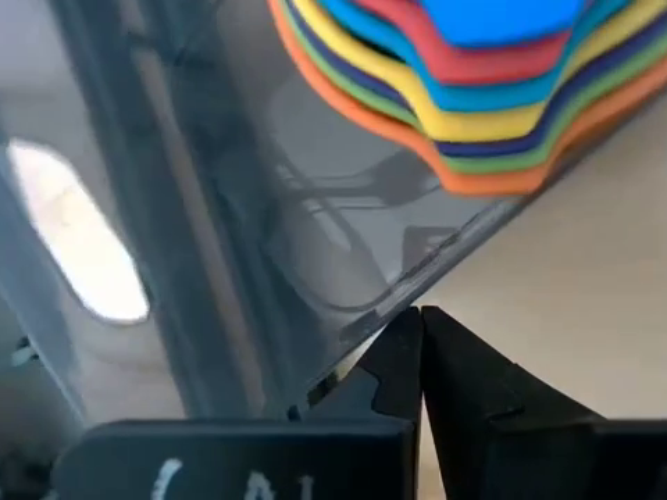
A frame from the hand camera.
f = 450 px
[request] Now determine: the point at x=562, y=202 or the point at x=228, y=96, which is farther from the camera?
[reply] the point at x=228, y=96
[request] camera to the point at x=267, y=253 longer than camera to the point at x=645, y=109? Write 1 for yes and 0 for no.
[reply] 1
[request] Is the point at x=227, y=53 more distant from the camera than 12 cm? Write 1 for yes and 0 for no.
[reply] 1
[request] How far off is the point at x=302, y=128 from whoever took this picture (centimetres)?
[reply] about 17.3 cm
